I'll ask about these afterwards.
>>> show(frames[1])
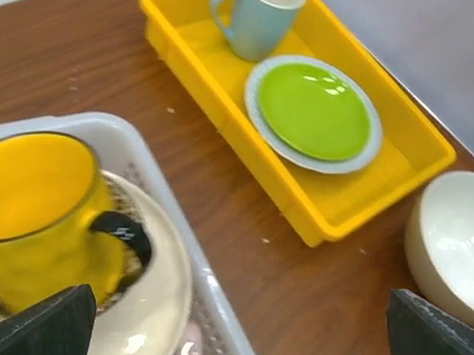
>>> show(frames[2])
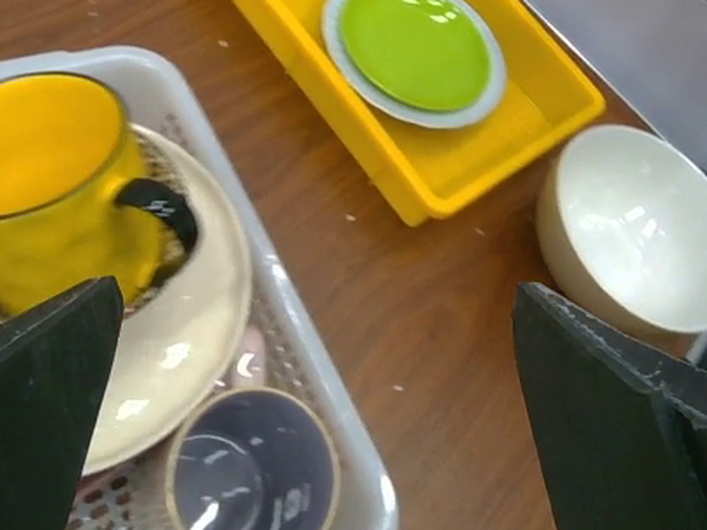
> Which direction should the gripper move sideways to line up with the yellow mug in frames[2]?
left
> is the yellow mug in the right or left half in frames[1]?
left
